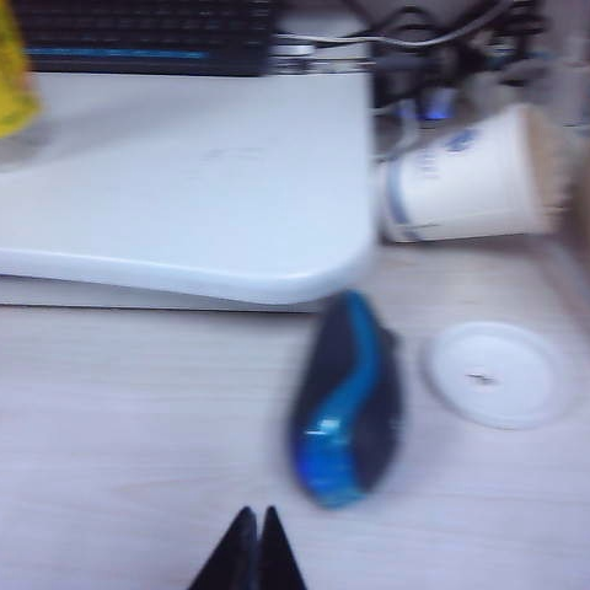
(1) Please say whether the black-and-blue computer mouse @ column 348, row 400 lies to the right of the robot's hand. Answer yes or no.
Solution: yes
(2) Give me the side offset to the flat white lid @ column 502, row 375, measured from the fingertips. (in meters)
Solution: right 0.100
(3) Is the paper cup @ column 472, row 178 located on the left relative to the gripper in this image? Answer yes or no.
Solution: no
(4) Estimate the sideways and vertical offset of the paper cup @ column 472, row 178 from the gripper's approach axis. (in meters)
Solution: right 0.091 / down 0.026
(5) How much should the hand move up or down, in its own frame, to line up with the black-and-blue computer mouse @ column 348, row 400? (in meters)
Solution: down 0.062
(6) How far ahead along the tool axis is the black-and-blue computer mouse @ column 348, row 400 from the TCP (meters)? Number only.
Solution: 0.095
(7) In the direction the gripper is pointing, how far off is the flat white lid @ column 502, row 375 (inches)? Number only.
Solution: 6.3
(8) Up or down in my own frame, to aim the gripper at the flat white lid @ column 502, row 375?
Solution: down
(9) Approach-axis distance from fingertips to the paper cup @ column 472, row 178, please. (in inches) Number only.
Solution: 9.3
